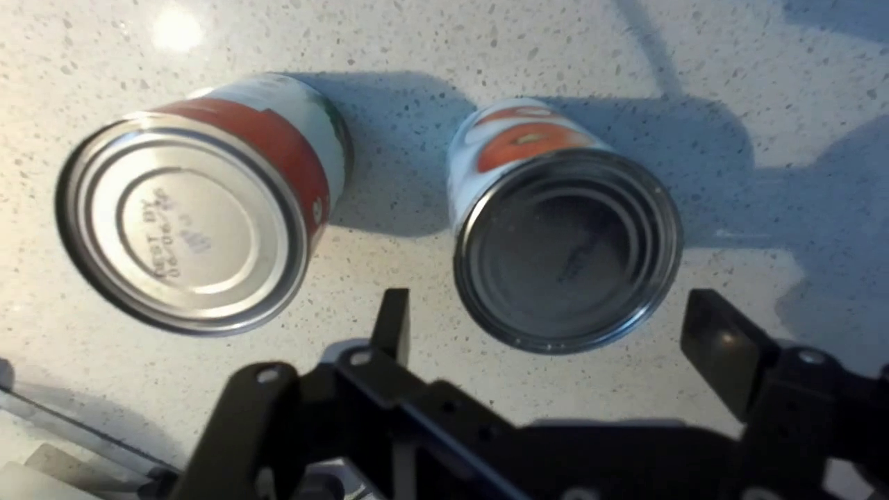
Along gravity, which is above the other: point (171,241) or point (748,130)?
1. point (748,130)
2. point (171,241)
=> 2. point (171,241)
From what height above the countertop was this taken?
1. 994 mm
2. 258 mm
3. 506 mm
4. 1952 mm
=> 2. 258 mm
